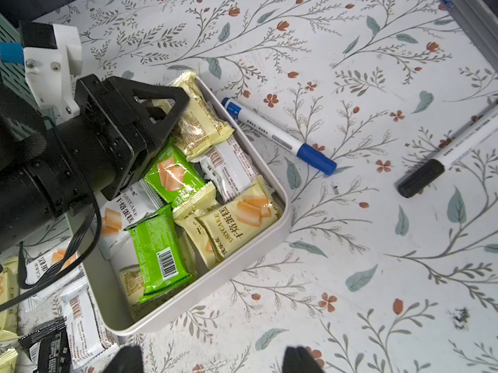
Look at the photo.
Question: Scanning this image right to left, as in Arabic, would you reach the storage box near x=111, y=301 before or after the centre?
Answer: After.

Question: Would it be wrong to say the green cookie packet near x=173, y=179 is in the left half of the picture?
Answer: No.

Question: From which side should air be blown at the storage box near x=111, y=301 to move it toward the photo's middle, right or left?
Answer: Left.

